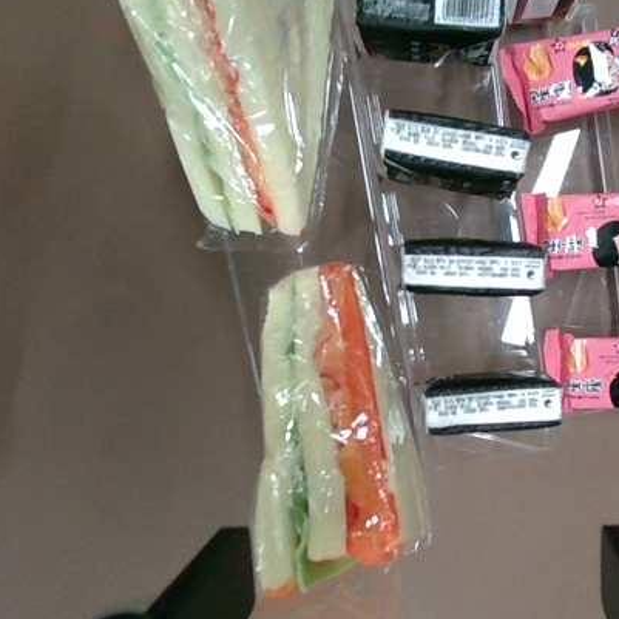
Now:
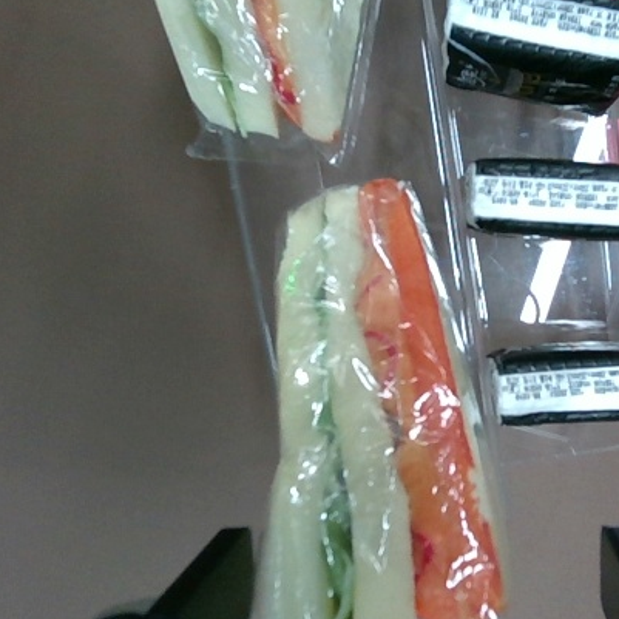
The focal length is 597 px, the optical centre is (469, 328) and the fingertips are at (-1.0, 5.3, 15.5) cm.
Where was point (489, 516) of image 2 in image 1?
[395, 490]
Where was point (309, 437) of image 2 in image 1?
[283, 443]
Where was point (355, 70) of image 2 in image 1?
[315, 187]
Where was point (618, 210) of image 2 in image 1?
[508, 277]
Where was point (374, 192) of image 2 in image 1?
[329, 273]
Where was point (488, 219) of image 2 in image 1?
[414, 286]
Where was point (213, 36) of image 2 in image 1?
[217, 174]
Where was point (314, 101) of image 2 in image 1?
[285, 211]
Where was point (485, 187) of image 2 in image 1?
[411, 263]
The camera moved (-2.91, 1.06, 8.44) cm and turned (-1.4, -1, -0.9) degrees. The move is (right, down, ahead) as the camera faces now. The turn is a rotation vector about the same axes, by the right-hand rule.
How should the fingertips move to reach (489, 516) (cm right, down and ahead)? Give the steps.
Match in image 1: (395, 490)
Lens distortion: small
Without the rotation = (395, 490) rotated by (1.4, 1, 0.9) degrees = (404, 473)
Shift in x = 404 − 489 = -85 px
Pixels from centre = 404 − 469 = -65 px
Depth = (focal length × move right − pixels from centre × move ahead) / shift = (597 × (-2.91) − (-65) × 8.44) / (-85) = (-1737.27 − (-548.6)) / (-85) = -1188.67 / (-85) = 14.0 cm
Right of the camera = (x − centre x) × depth / focal length = (489 − 469) × 14.0 / 597 = 0.5 cm
Down from the camera = (y − centre y) × depth / focal length = (516 − 328) × 14.0 / 597 = 4.4 cm
From the fingertips = (right, down, depth) − fingertips = (0.5, 4.4, 14.0) − (-1.0, 5.3, 15.5) = (1.5, -0.9, -1.5) cm
Would closing now pinch that exact spot? maybe
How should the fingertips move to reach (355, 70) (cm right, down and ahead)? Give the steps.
Match in image 1: (315, 187)
Lens distortion: small
Without the rotation = (315, 187) rotated by (1.4, 1, 0.9) degrees = (328, 170)
Shift in y = 170 − 70 = 100 px
Pixels from centre = 170 − 328 = -158 px
Depth = (focal length × move down − pixels from centre × move ahead) / shift = (597 × 1.06 − (-158) × 8.44) / 100 = (632.82 − (-1333.52)) / 100 = 1966.34 / 100 = 19.7 cm
Right of the camera = (x − centre x) × depth / focal length = (355 − 469) × 19.7 / 597 = -3.8 cm
Down from the camera = (y − centre y) × depth / focal length = (70 − 328) × 19.7 / 597 = -8.5 cm
From the fingertips = (right, down, depth) − fingertips = (-3.8, -8.5, 19.7) − (-1.0, 5.3, 15.5) = (-2.8, -13.8, 4.2) cm
Would closing now pinch that exact spot? no
